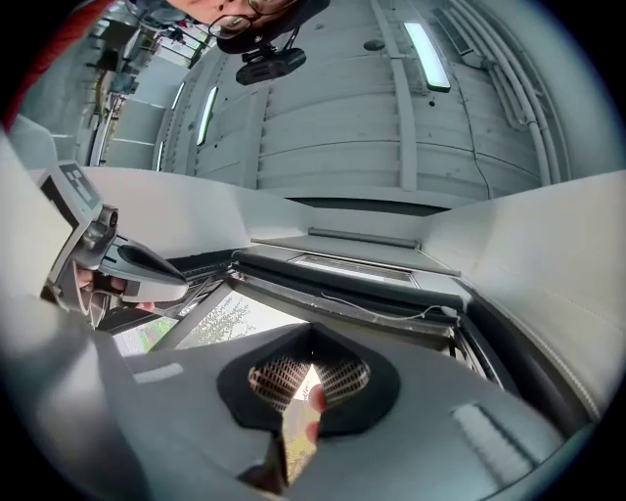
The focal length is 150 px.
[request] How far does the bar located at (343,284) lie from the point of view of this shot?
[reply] Around 0.344 m
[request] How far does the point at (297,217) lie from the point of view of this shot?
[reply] Around 0.945 m
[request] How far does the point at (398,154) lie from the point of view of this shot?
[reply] Around 1.067 m
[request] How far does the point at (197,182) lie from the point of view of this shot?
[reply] Around 0.366 m
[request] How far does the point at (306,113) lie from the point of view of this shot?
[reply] Around 1.386 m
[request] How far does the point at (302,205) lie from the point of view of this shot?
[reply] Around 0.980 m
